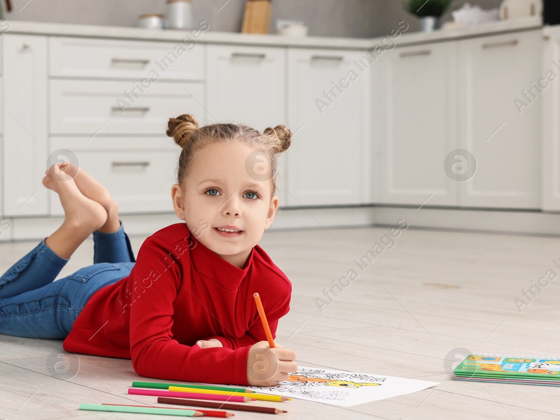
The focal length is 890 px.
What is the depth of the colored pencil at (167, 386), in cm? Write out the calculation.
Opposite edges: (132, 383), (247, 390)
True size across the view ≈ 14.8 cm
Size in the image = √((247 - 132)² + (390 - 383)²) = 115 px
Distance = focal length · true size / size in the image = 890 · 14.8 / 115 = 114.5 cm
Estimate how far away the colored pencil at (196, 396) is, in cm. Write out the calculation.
Opposite edges: (128, 390), (250, 400)
True size across the view ≈ 14.8 cm
Size in the image = √((250 - 128)² + (400 - 390)²) = 122 px
Distance = focal length · true size / size in the image = 890 · 14.8 / 122 = 108.0 cm
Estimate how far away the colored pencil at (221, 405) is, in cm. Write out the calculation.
Opposite edges: (156, 399), (286, 411)
True size across the view ≈ 15.2 cm
Size in the image = √((286 - 156)² + (411 - 399)²) = 131 px
Distance = focal length · true size / size in the image = 890 · 15.2 / 131 = 103.3 cm
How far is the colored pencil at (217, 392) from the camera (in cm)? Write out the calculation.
Opposite edges: (168, 389), (290, 399)
True size across the view ≈ 14.9 cm
Size in the image = √((290 - 168)² + (399 - 389)²) = 122 px
Distance = focal length · true size / size in the image = 890 · 14.9 / 122 = 108.7 cm
